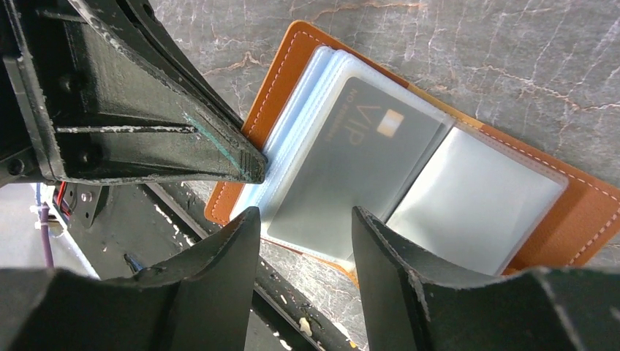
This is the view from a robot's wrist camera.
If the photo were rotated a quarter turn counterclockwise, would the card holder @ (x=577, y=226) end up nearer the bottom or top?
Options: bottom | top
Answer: top
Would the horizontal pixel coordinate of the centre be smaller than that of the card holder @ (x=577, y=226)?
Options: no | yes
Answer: yes
